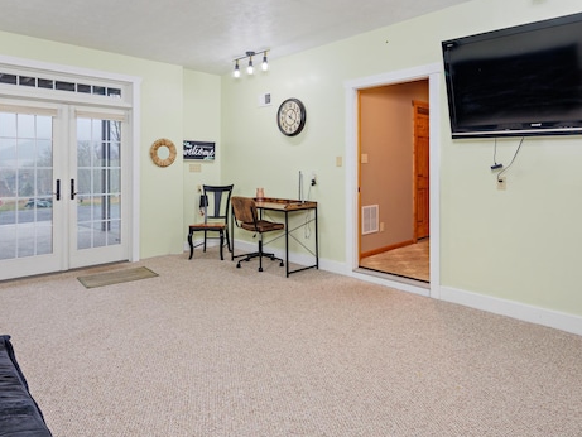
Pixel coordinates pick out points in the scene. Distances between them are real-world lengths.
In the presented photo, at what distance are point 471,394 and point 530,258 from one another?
60.7 inches

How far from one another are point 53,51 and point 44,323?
3.13 m

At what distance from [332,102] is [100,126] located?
294 centimetres

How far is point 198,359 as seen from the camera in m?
2.68

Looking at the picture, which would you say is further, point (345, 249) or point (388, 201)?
point (388, 201)

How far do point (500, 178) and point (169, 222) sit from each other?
13.8ft

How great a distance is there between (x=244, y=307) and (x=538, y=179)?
264 cm

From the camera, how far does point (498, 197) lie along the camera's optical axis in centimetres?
346

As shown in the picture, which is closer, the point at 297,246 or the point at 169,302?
the point at 169,302

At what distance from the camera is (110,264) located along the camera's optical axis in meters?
5.31

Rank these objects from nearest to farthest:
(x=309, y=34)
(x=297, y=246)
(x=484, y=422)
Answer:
(x=484, y=422) < (x=309, y=34) < (x=297, y=246)

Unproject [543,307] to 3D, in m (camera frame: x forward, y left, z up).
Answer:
(3.27, -1.99, -0.70)

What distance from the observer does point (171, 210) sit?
5774mm

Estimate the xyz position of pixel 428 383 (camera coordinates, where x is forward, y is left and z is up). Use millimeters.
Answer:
(2397, -790, -944)

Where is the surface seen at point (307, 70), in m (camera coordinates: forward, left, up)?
(4.96, -0.20, 1.82)

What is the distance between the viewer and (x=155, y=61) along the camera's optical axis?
538 cm

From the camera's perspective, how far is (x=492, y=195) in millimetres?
3494

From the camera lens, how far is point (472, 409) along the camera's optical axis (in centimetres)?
213

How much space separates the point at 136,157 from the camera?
531cm

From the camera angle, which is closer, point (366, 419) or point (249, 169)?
point (366, 419)

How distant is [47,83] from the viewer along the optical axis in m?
4.68

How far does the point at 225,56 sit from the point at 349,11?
1952mm

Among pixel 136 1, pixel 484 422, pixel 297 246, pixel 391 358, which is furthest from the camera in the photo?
pixel 297 246
